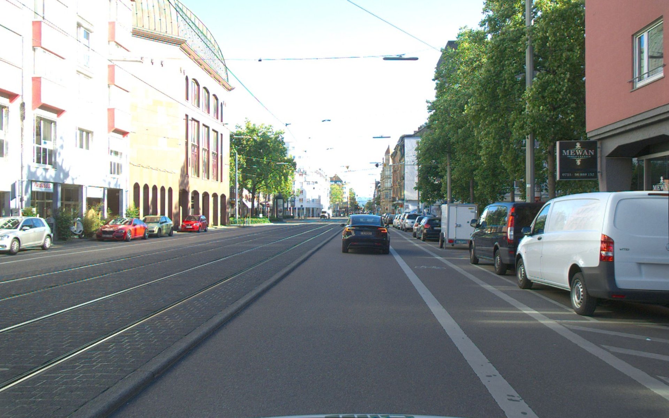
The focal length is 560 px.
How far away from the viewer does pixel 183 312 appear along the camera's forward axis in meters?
8.31

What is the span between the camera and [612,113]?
17623mm

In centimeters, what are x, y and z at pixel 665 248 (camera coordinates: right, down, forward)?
(465, 58, 802)

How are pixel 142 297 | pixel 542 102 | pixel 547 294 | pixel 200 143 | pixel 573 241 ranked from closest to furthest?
pixel 573 241 < pixel 142 297 < pixel 547 294 < pixel 542 102 < pixel 200 143

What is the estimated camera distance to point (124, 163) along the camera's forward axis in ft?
129

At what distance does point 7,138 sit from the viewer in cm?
2663

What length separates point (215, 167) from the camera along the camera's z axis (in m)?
64.0

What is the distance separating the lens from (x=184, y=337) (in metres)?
6.50

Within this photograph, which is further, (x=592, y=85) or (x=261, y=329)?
(x=592, y=85)

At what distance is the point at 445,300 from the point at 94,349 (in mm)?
6314

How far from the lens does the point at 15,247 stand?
22757 millimetres

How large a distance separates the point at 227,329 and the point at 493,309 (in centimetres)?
460

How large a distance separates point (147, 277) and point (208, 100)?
50.7m

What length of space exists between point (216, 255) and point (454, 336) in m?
14.2

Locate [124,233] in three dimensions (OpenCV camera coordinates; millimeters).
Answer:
(-12721, 1548, 33263)

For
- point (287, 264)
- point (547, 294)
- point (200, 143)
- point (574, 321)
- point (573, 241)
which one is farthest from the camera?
point (200, 143)

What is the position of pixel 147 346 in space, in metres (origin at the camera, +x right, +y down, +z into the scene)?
(-2.08, 1.45, 6.07)

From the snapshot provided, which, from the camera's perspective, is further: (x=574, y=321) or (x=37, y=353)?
(x=574, y=321)

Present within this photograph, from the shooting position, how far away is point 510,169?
1251 inches

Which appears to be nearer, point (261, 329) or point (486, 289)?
point (261, 329)

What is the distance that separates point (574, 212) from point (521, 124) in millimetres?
16916

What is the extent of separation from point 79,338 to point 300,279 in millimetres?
6953

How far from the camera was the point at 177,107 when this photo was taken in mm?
50166
